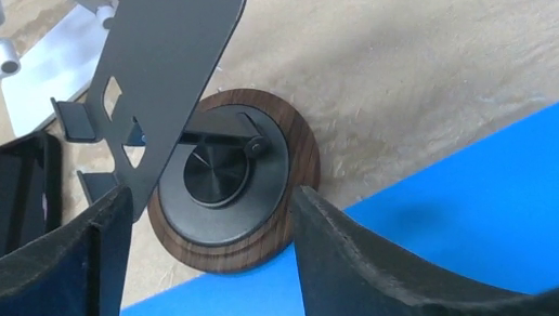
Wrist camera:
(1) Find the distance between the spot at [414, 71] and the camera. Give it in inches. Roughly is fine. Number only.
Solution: 9
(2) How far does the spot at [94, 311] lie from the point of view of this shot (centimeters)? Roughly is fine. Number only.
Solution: 10
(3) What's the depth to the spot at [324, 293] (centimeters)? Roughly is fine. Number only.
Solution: 11
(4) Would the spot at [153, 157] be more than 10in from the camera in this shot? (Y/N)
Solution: N.
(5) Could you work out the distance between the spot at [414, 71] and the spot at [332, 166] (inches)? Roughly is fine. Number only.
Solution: 2
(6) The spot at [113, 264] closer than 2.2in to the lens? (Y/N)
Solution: N.
